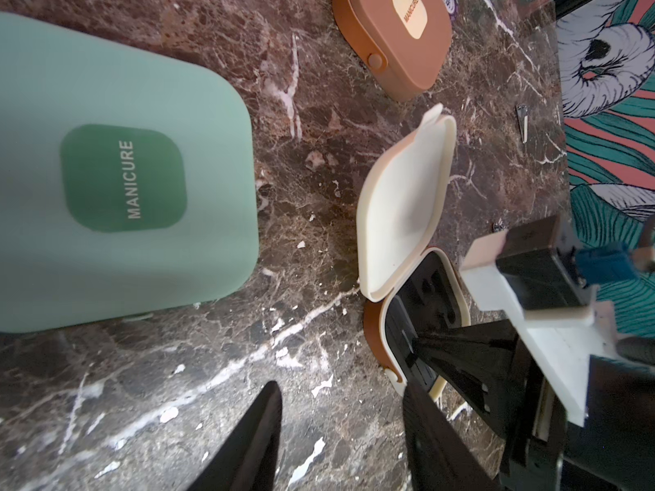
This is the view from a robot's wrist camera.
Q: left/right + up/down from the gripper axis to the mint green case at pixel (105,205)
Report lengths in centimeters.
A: left: 9.3, then up: 5.0
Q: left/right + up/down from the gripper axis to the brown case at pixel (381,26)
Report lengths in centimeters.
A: right: 3.2, then up: 12.9
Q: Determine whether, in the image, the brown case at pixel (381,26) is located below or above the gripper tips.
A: above
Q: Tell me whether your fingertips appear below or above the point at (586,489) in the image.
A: above
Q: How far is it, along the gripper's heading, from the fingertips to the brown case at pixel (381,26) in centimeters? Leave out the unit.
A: 19.4
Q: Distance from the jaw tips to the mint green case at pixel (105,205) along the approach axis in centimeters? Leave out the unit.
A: 4.1
